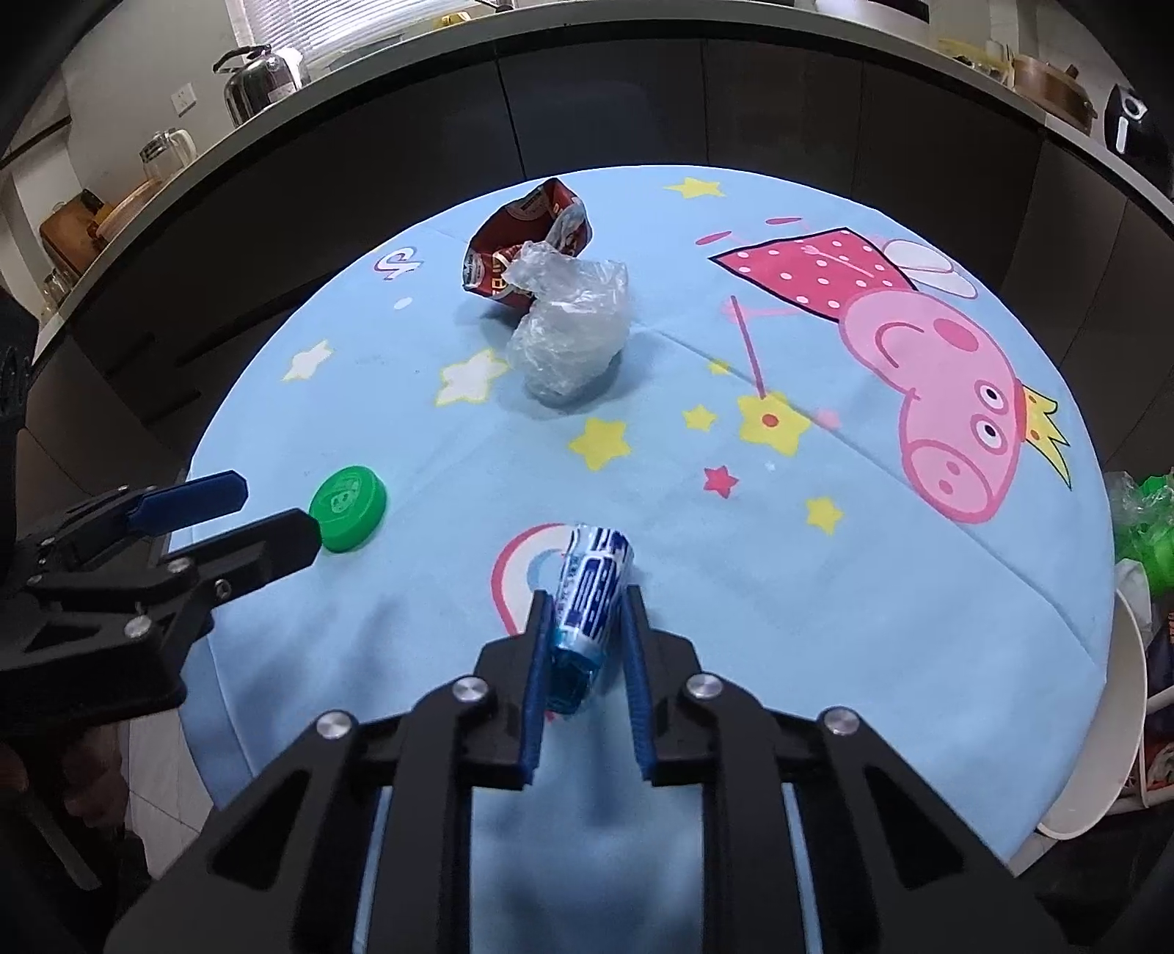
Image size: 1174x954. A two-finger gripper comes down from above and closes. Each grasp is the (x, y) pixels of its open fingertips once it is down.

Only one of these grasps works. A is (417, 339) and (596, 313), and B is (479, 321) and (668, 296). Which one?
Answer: B

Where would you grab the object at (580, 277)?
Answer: [[489, 324], [657, 315]]

